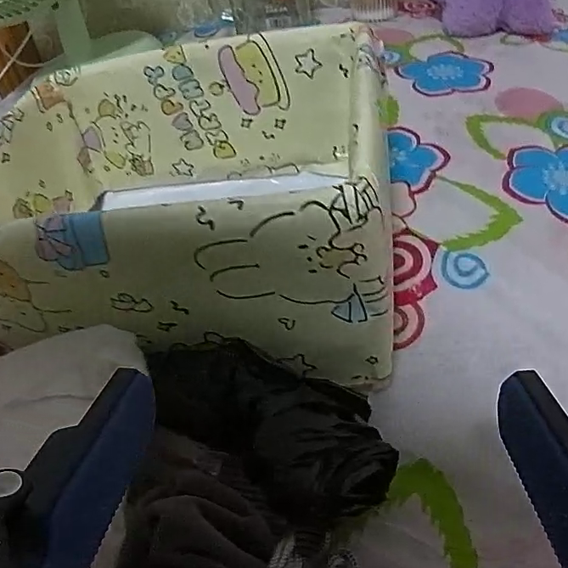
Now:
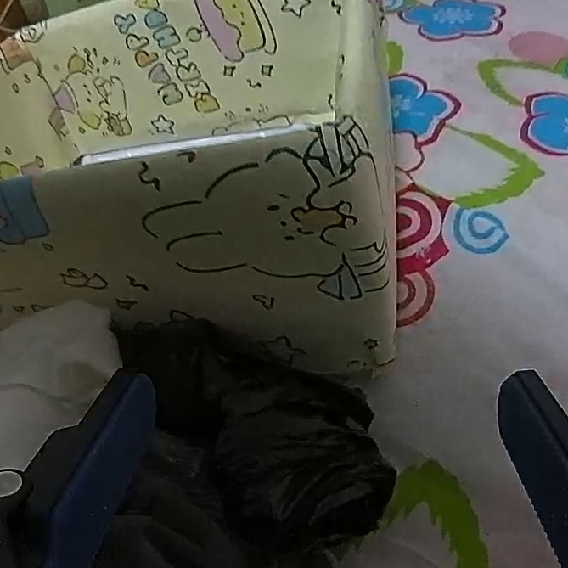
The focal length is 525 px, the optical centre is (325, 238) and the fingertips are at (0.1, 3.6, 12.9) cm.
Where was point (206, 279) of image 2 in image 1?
[240, 305]
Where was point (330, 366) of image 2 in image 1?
[338, 379]
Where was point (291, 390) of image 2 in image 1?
[309, 393]
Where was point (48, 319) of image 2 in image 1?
[82, 337]
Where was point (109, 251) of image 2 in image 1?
[159, 279]
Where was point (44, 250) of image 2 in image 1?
[100, 276]
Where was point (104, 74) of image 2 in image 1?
[132, 119]
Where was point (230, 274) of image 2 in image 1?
[261, 301]
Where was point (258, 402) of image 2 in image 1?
[284, 403]
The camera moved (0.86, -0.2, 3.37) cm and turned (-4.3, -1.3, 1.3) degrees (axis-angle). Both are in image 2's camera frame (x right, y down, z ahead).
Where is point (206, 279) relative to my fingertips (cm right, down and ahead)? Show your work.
Match in image 1: (240, 305)
Lens distortion: small
Corrected for the turn = (240, 305) rotated by (4.3, 1.3, -1.3) degrees = (254, 267)
Shift in x = 254 - 206 = 48 px
Pixels from centre = 254 - 325 = -71 px
Depth = (focal length * move right - pixels from centre * move ahead) / shift = (525 * 0.86 - (-71) * 3.37) / 48 = (451.5 - (-239.27)) / 48 = 690.77 / 48 = 14.4 cm
Right of the camera = (x - centre x) * depth / focal length = (206 - 325) * 14.4 / 525 = -3.3 cm
Down from the camera = (y - centre y) * depth / focal length = (279 - 238) * 14.4 / 525 = 1.1 cm
Offset = (right, down, depth) - fingertips = (-3.3, 1.1, 14.4) - (0.1, 3.6, 12.9) = (-3.4, -2.5, 1.5) cm
Between the fingers? no
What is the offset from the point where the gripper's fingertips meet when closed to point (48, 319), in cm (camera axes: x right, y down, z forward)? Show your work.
Match in image 1: (82, 337)
Lens distortion: too large to triangulate
Estimated depth: about 14.5 cm
Right of the camera: about -8.6 cm
Down from the camera: about 2.5 cm
Offset = (right, down, depth) - fingertips = (-8.6, 2.5, 14.5) - (0.1, 3.6, 12.9) = (-8.7, -1.1, 1.6) cm
Between the fingers? no
